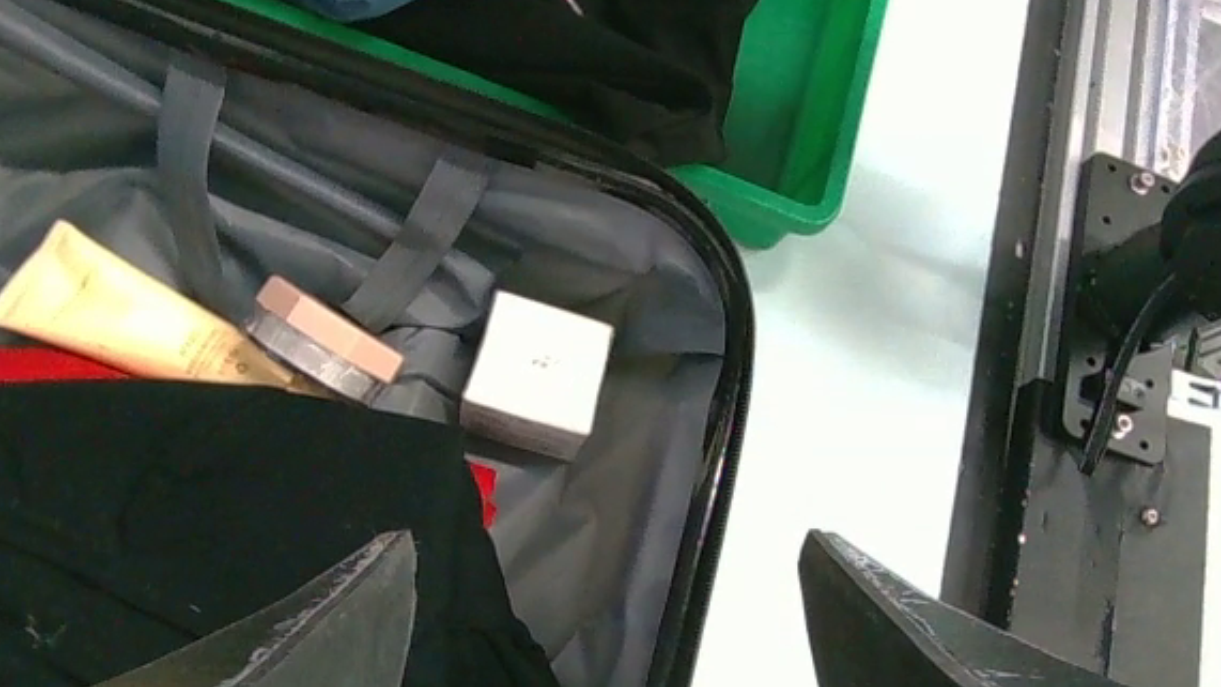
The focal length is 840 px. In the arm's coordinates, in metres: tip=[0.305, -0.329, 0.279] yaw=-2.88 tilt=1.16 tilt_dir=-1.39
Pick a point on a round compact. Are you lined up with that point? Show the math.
Round compact: pixel (326, 337)
Where the gripper would land if lowered vertically: (520, 614)
Gap right in the image: about -0.083 m
Gap up in the image: about 0.107 m
Image right, in the arm's axes = (cos(yaw), sin(yaw)) = (cos(-2.88), sin(-2.88)) = (-0.966, -0.259)
Image up, in the arm's axes = (-sin(yaw), cos(yaw)) = (0.259, -0.966)
Move = gap right * image right + gap up * image up = -0.083 * (-0.966, -0.259) + 0.107 * (0.259, -0.966) = (0.108, -0.082) m
Goal = tip + move = (0.305, -0.329) + (0.108, -0.082) = (0.413, -0.411) m
Distance to move = sqrt(0.108^2 + (-0.082)^2) = 0.136 m
Lined up (within 0.02 m)? 0.136 >= 0.02, so no
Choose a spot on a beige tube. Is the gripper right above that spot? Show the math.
Beige tube: pixel (127, 311)
Where the gripper would land if lowered vertically: (520, 614)
Gap right in the image: about -0.172 m
Gap up in the image: about 0.128 m
Image right, in the arm's axes = (cos(yaw), sin(yaw)) = (cos(-2.88), sin(-2.88)) = (-0.966, -0.259)
Image up, in the arm's axes = (-sin(yaw), cos(yaw)) = (0.259, -0.966)
Move = gap right * image right + gap up * image up = -0.172 * (-0.966, -0.259) + 0.128 * (0.259, -0.966) = (0.199, -0.079) m
Goal = tip + move = (0.305, -0.329) + (0.199, -0.079) = (0.504, -0.408) m
Distance to move = sqrt(0.199^2 + (-0.079)^2) = 0.214 m
Lined up (within 0.02 m)? 0.214 >= 0.02, so no
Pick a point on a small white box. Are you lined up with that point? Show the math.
Small white box: pixel (539, 371)
Where the gripper would land if lowered vertically: (520, 614)
Gap right in the image: about 0.006 m
Gap up in the image: about 0.107 m
Image right, in the arm's axes = (cos(yaw), sin(yaw)) = (cos(-2.88), sin(-2.88)) = (-0.966, -0.259)
Image up, in the arm's axes = (-sin(yaw), cos(yaw)) = (0.259, -0.966)
Move = gap right * image right + gap up * image up = 0.006 * (-0.966, -0.259) + 0.107 * (0.259, -0.966) = (0.022, -0.105) m
Goal = tip + move = (0.305, -0.329) + (0.022, -0.105) = (0.327, -0.434) m
Distance to move = sqrt(0.022^2 + (-0.105)^2) = 0.107 m
Lined up (within 0.02 m)? 0.107 >= 0.02, so no
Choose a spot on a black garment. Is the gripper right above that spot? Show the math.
Black garment: pixel (182, 538)
Where the gripper would land if lowered vertically: (520, 614)
Gap right in the image: about -0.131 m
Gap up in the image: about 0.027 m
Image right, in the arm's axes = (cos(yaw), sin(yaw)) = (cos(-2.88), sin(-2.88)) = (-0.966, -0.259)
Image up, in the arm's axes = (-sin(yaw), cos(yaw)) = (0.259, -0.966)
Move = gap right * image right + gap up * image up = -0.131 * (-0.966, -0.259) + 0.027 * (0.259, -0.966) = (0.134, 0.008) m
Goal = tip + move = (0.305, -0.329) + (0.134, 0.008) = (0.439, -0.321) m
Distance to move = sqrt(0.134^2 + 0.008^2) = 0.134 m
Lined up (within 0.02 m)? 0.134 >= 0.02, so no
